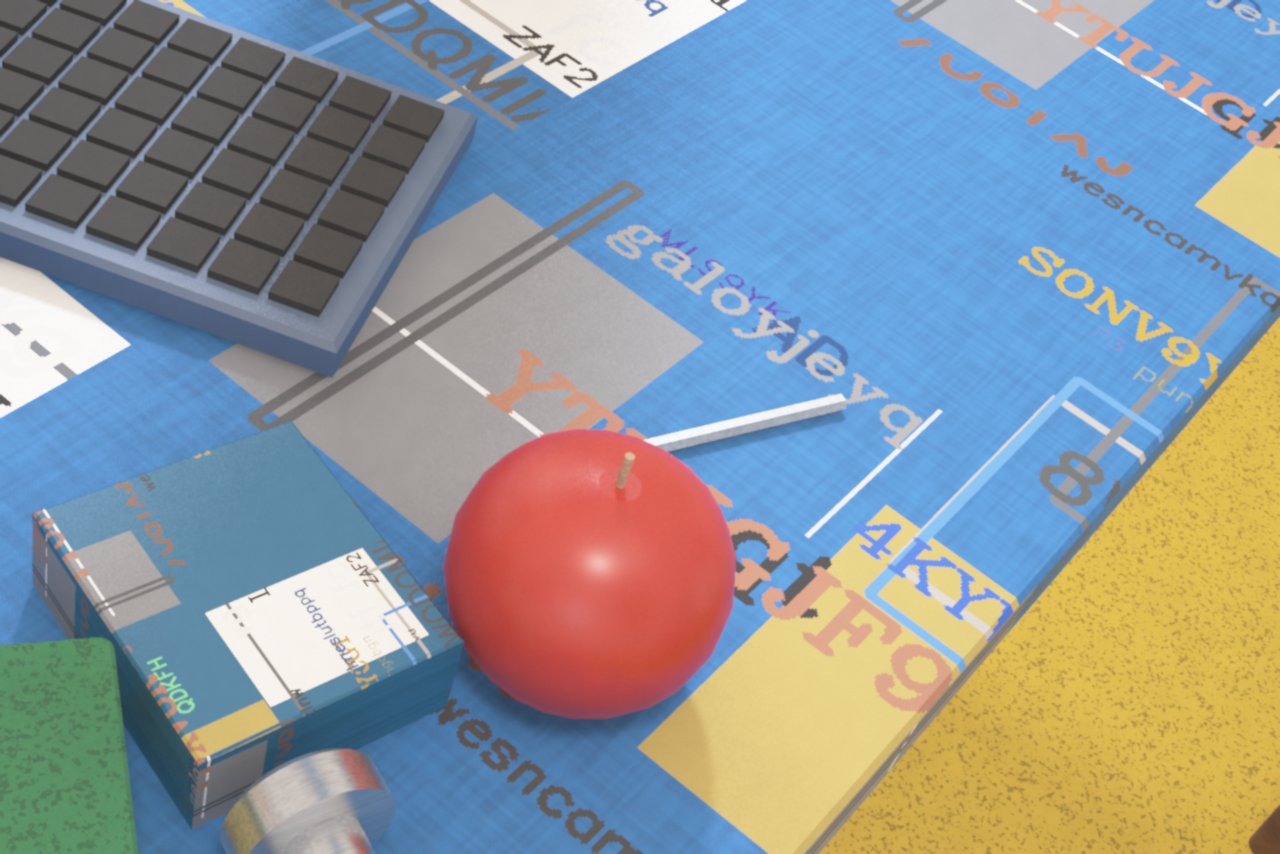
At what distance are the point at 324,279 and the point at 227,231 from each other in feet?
0.12

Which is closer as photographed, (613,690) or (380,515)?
(613,690)

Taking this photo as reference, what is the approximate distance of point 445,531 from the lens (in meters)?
0.51

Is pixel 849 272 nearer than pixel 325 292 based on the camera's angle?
No

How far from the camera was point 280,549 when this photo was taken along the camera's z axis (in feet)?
1.48

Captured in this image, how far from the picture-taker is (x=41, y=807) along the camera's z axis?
0.38 meters

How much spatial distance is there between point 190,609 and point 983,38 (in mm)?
459

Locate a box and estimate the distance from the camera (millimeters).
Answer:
[244, 614], 434 millimeters

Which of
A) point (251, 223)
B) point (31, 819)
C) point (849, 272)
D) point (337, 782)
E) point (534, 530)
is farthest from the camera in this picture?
point (849, 272)

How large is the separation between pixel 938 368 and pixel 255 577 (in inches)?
10.12

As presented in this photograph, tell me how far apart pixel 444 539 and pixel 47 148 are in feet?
0.58

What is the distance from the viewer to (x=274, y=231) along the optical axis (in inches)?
21.55

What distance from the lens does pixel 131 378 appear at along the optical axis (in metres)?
0.52

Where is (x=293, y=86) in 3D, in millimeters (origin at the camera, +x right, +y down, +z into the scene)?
(-114, -112, 598)

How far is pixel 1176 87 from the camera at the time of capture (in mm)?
766

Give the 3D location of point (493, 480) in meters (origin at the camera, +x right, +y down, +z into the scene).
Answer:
(-0.036, 0.013, 0.446)

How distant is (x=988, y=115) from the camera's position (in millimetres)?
717

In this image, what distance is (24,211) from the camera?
53.2 centimetres
